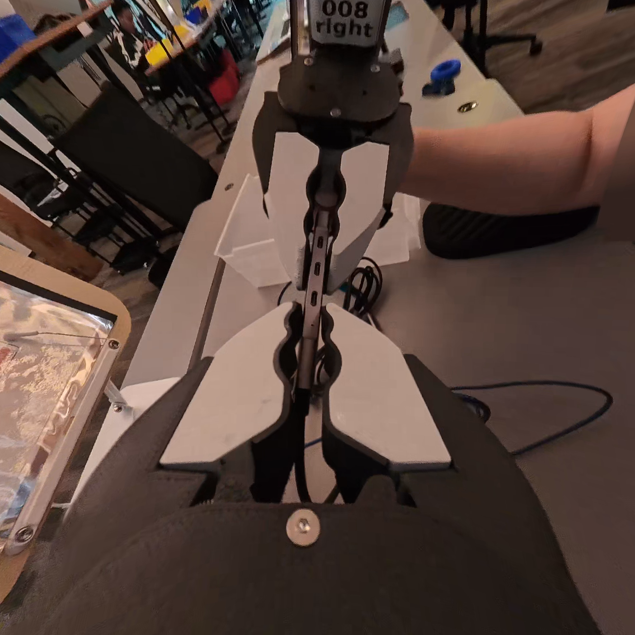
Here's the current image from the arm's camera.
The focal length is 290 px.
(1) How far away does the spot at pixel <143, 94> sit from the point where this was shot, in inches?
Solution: The depth is 148 in.
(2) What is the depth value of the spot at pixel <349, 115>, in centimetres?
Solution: 17 cm.
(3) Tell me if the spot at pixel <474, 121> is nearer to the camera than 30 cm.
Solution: no
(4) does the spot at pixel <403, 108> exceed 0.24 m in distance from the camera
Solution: no
